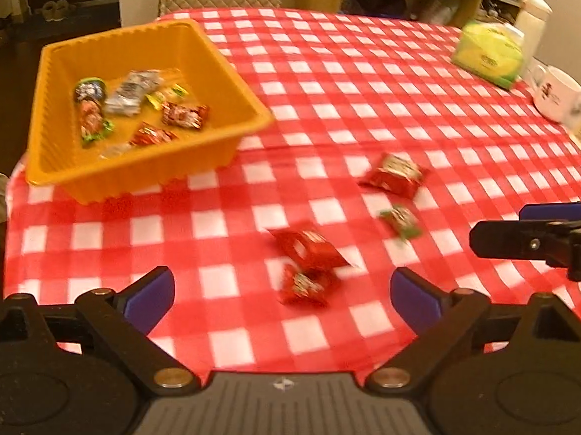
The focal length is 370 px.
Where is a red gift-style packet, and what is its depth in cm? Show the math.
Pixel: (299, 242)
Edges: (295, 261), (322, 235)
Size in pixels = sqrt((322 - 295)^2 + (261 - 235)^2) = 37 px
Actual size ≈ 3.0 cm
Distance from the camera = focal length * actual size / size in pixels = 370 * 3.0 / 37 = 30.0 cm
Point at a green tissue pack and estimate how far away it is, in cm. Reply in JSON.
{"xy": [487, 48], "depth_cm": 60.2}
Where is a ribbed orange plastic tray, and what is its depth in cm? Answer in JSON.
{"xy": [177, 48], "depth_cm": 48.7}
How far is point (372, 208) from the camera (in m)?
0.36
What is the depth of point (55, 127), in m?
0.33
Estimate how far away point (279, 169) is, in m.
0.38
